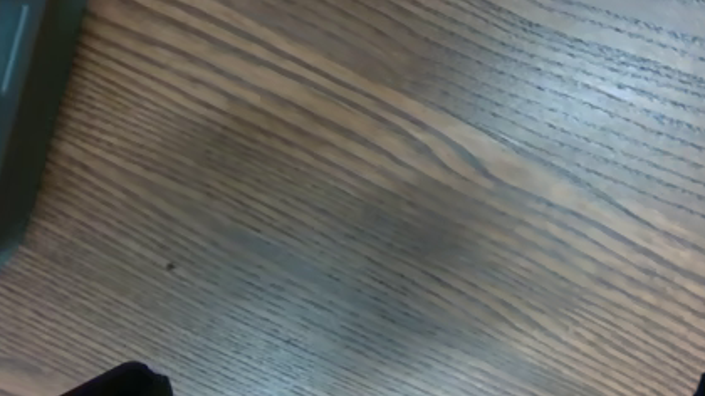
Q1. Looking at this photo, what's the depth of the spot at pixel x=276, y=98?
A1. I'd say 20.0 cm.

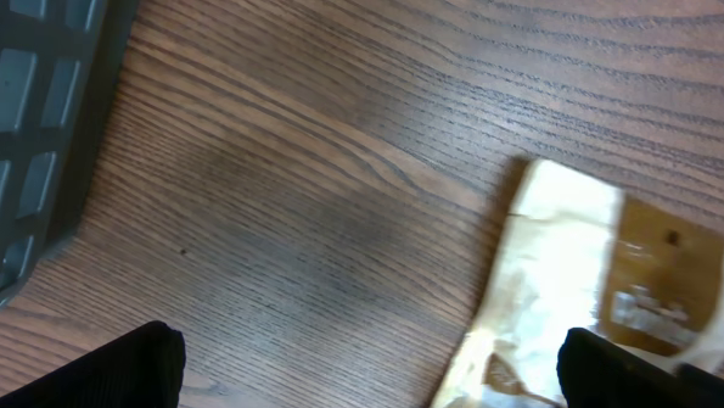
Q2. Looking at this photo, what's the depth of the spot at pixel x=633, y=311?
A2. I'd say 20.2 cm.

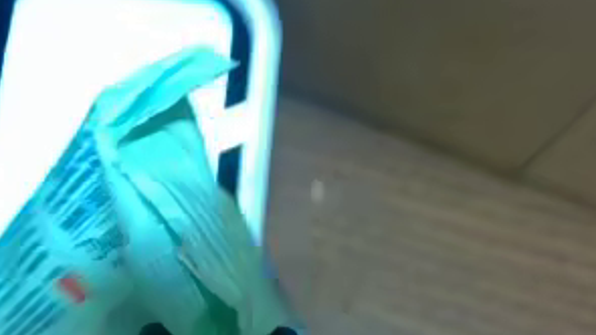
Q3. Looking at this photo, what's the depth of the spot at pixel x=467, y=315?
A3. I'd say 25.4 cm.

